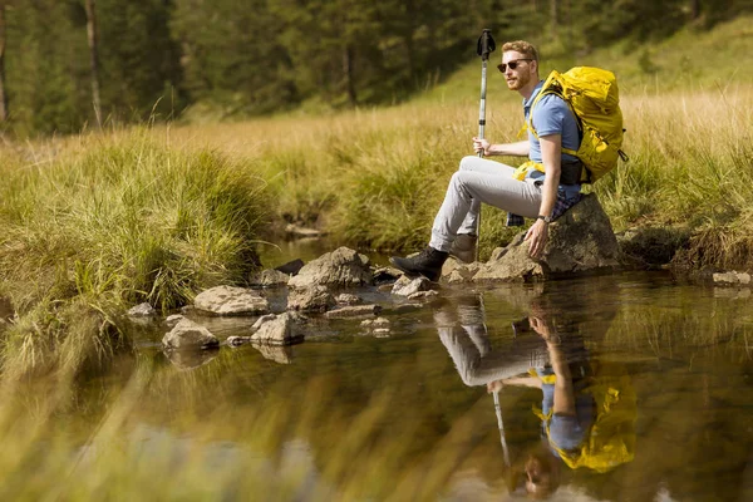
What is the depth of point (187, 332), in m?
5.184
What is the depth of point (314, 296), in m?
6.207
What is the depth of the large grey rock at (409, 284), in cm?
671.5
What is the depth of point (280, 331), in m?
5.230
